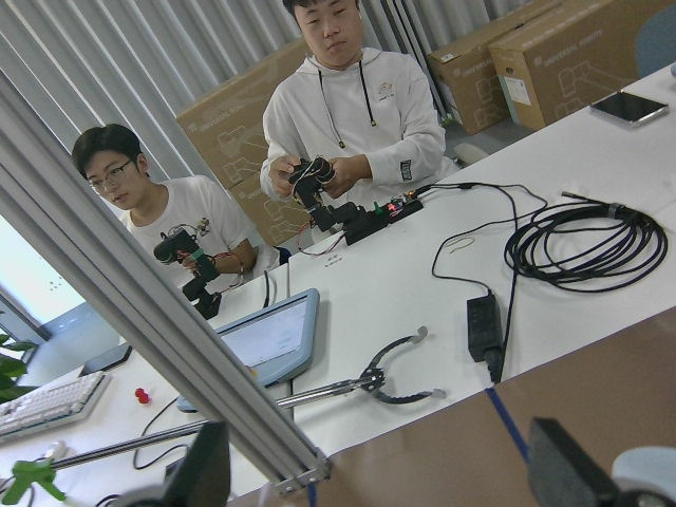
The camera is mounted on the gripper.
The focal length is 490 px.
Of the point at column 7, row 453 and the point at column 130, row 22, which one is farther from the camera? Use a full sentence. As for the point at column 130, row 22 and the point at column 7, row 453, the farther away is the point at column 130, row 22.
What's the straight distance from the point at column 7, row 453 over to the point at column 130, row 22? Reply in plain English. Straight-line distance, the point at column 7, row 453 to the point at column 130, row 22: 259 cm.
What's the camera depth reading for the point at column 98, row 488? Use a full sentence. The image puts the point at column 98, row 488 at a depth of 88 cm.
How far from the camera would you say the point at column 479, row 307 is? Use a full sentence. Judging by eye, the point at column 479, row 307 is 75 cm from the camera.
